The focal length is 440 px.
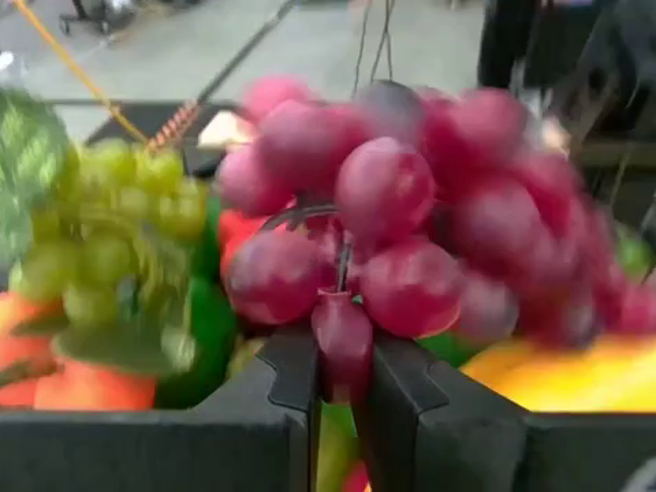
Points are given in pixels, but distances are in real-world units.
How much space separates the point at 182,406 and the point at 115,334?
4.3 cm

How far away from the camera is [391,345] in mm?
83

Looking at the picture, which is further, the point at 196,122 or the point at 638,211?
the point at 196,122

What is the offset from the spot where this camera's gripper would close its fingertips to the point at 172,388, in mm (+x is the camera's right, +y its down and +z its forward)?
(-57, 32, 47)

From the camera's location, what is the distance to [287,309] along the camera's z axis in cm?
9.3

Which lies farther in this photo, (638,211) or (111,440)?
(638,211)

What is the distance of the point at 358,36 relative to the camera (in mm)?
2893

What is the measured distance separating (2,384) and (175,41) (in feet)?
12.036

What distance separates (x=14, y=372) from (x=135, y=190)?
0.068 meters

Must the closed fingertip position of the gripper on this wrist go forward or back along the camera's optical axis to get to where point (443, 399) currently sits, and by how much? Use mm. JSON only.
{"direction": "back", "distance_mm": 47}

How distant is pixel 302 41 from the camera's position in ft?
9.612

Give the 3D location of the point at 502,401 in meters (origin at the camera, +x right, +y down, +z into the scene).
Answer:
(0.024, 0.022, 0.063)

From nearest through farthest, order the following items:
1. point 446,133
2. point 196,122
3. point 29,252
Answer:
point 446,133, point 29,252, point 196,122

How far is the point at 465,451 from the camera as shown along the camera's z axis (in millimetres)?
47

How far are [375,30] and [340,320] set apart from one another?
3.156 meters

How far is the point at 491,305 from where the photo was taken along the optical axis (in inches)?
4.12

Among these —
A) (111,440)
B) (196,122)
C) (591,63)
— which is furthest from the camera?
(196,122)

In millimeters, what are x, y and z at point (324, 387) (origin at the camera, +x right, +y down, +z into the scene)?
(-1, 27, 86)

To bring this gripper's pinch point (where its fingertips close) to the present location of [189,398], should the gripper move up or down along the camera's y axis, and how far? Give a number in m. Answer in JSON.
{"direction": "down", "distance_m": 0.038}

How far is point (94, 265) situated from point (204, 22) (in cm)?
391.8

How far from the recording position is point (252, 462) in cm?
3.6

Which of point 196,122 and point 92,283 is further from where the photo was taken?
point 196,122

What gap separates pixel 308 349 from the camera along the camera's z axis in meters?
0.079

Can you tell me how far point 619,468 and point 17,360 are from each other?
15.4 cm

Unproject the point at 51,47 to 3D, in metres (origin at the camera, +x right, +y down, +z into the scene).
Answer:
(-2.349, -1.691, 3.546)

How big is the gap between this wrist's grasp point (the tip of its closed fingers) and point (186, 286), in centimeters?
5.9

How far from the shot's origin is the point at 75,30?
12.353 ft
